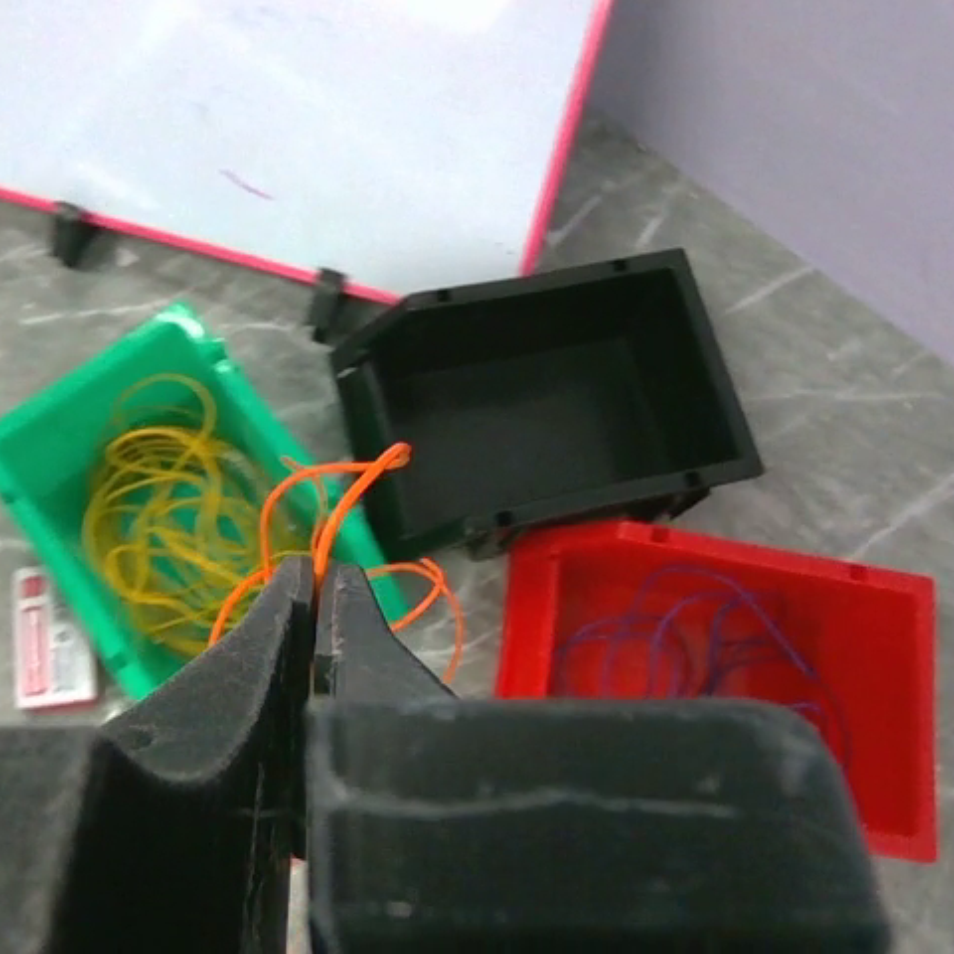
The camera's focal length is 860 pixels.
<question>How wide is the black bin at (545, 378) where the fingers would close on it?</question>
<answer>119 mm</answer>
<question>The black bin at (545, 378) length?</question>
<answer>183 mm</answer>
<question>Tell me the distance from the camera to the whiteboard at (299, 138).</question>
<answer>437 mm</answer>
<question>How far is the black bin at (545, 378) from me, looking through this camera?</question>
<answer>484 mm</answer>
